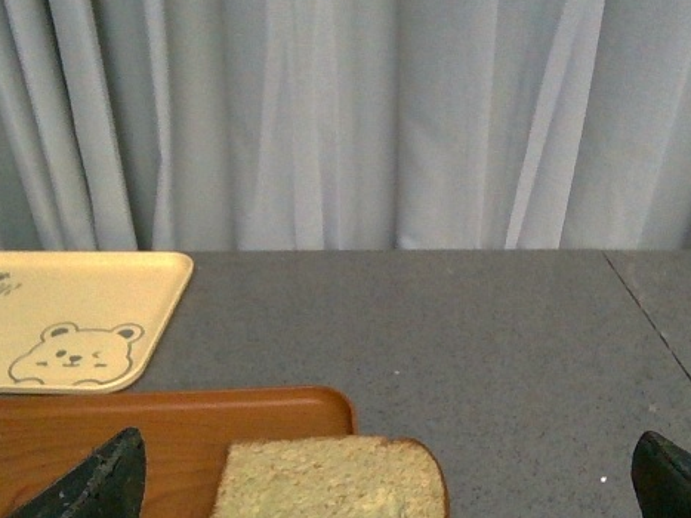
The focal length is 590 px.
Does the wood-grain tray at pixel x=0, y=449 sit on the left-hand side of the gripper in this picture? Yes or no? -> yes
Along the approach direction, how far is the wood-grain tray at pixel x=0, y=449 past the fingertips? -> Roughly 245 mm.
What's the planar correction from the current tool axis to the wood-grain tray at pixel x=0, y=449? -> 258 mm left / 230 mm down.
